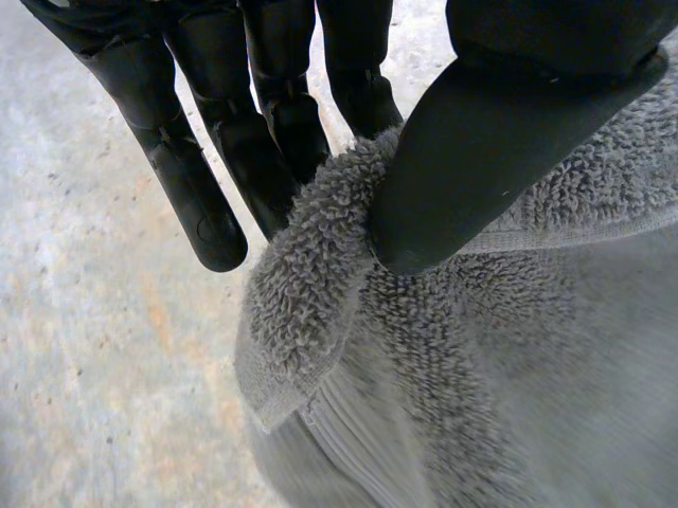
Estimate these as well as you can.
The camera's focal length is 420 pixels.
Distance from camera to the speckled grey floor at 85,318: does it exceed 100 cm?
no
